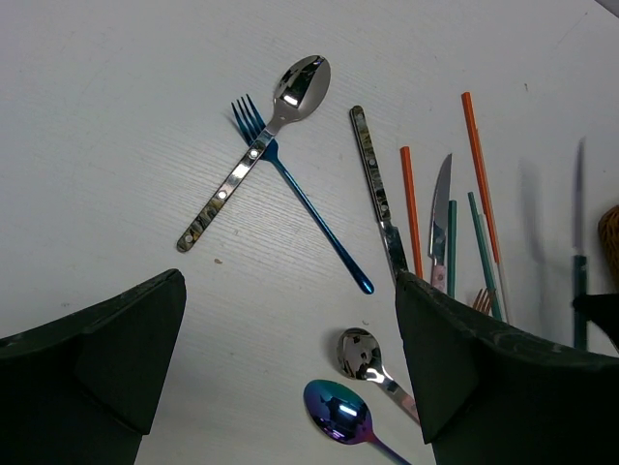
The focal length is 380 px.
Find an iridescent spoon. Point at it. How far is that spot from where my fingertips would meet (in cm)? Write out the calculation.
Where the fingertips would meet: at (288, 279), depth: about 14.9 cm
Iridescent spoon: at (338, 412), depth: about 33.5 cm
Ahead = object depth - fingertip depth = 33.5 - 14.9 = 18.6 cm
Right of the fingertips: about 3.8 cm
Down from the fingertips: about 13.9 cm
Straight-line distance = sqrt(ahead^2 + right^2 + down^2) = sqrt(18.6^2 + 3.8^2 + 13.9^2) = 23.5 cm
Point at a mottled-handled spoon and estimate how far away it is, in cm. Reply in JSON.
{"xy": [291, 92], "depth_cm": 33.9}
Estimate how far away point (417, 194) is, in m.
0.390
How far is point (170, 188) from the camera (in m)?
0.321
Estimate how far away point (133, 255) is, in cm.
31.0
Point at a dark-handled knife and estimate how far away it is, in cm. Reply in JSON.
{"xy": [376, 189], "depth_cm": 37.1}
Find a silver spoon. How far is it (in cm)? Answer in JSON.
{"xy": [360, 354], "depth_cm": 33.4}
